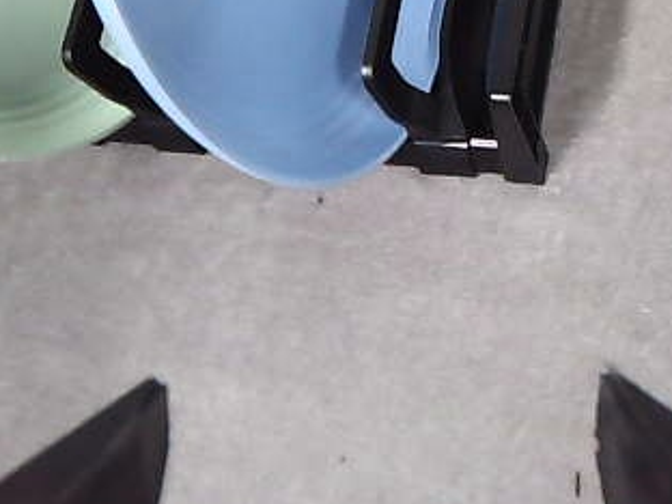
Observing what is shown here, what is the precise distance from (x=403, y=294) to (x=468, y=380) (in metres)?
0.04

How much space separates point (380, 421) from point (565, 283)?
0.288ft

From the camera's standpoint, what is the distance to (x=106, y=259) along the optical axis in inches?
17.03

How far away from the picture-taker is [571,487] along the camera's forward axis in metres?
0.35

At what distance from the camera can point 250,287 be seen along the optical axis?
1.337ft

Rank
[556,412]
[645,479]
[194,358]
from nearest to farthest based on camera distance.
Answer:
[645,479], [556,412], [194,358]

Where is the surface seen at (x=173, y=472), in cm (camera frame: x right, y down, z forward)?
(-6.4, 8.7, 39.5)

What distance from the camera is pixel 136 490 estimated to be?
0.366ft

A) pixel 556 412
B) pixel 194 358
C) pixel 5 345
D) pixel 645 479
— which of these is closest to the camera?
pixel 645 479

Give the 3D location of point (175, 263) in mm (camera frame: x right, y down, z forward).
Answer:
(-69, 5, 421)

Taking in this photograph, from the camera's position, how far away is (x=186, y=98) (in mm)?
298

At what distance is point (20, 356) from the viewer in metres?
0.43

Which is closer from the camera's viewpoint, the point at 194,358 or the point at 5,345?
the point at 194,358

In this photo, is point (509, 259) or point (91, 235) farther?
point (91, 235)

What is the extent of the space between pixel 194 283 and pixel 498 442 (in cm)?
14.4

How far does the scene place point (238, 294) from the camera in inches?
16.07

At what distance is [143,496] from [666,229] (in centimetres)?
28.8

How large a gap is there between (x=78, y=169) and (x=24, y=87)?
5.3 cm

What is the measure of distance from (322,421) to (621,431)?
0.926 feet

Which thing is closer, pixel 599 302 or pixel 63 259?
pixel 599 302

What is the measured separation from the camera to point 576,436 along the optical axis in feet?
1.15

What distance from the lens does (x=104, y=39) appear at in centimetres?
39.7

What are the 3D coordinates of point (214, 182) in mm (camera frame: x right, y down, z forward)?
(-53, -31, 427)
